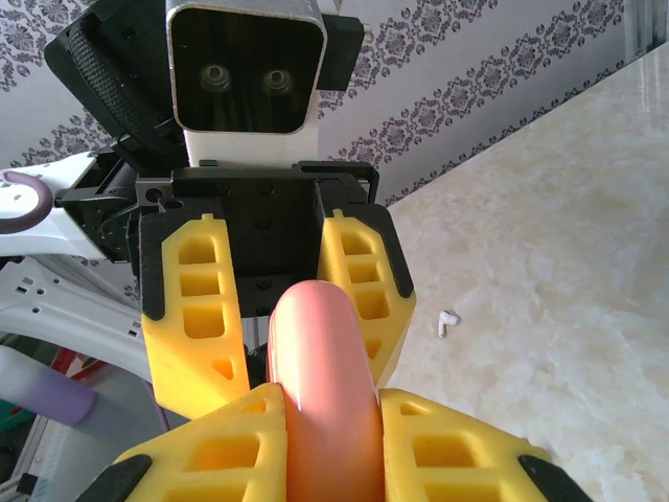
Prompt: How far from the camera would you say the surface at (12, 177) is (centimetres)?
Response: I'd say 27.1 centimetres.

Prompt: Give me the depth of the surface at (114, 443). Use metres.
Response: 0.657 metres.

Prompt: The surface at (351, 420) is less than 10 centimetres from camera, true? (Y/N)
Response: Y.

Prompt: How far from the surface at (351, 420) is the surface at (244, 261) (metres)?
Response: Just about 0.104 metres.

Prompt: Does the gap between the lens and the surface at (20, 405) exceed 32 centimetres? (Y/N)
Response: Y.

